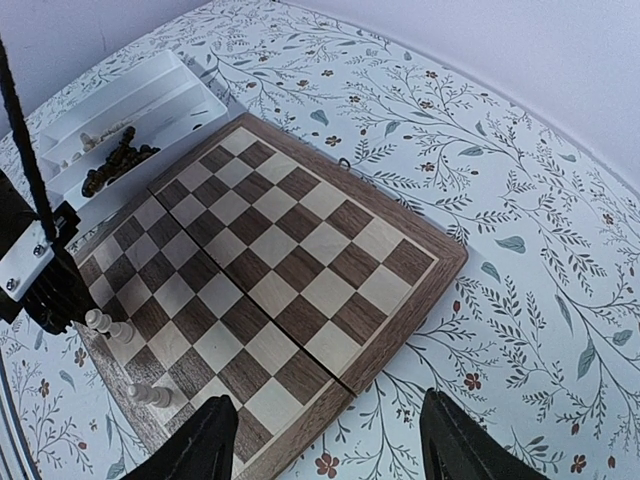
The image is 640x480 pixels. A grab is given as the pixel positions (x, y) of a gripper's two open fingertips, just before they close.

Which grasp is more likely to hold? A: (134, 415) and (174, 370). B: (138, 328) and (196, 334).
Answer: A

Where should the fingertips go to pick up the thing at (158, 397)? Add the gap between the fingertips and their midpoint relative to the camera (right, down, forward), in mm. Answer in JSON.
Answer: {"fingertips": [[150, 431], [158, 360]], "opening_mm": 55, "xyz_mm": [-122, 115, 210]}

